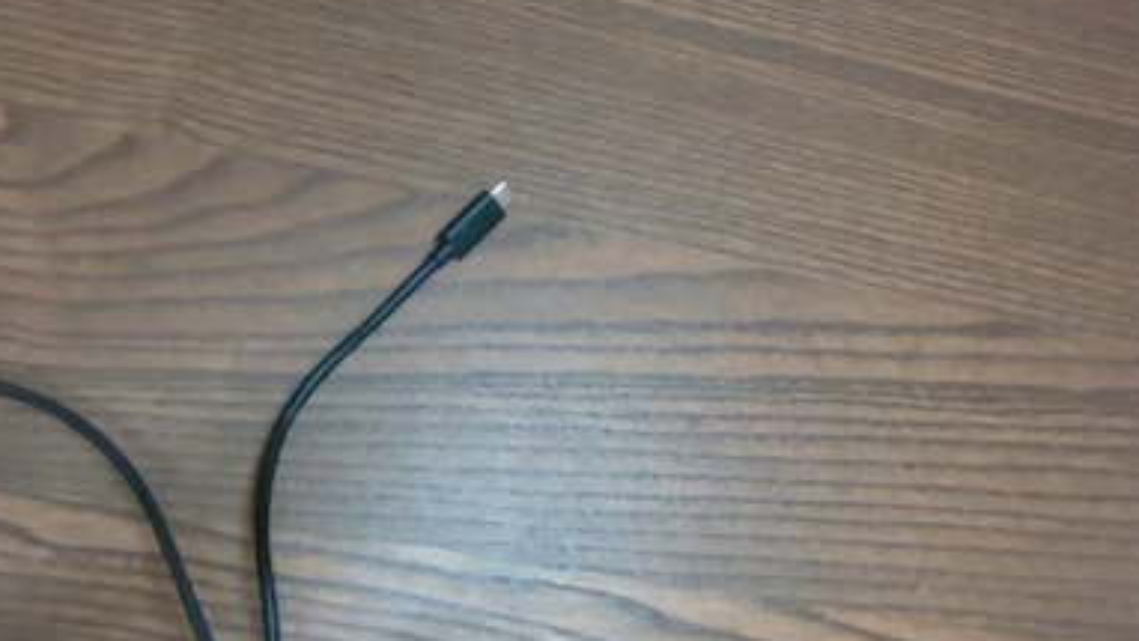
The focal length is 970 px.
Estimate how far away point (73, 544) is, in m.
0.292
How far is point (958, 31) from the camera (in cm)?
39.0
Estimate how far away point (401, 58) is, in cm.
33.8
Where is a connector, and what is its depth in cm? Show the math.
Location: (472, 222)
Edges: (447, 248), (506, 189)
Span in pixels = √((506 − 447)² + (248 − 189)²) = 83 px
True span ≈ 3.0 cm
Distance from the camera = focal length × true span / span in pixels = 970 × 3.0 / 83 = 35.1 cm
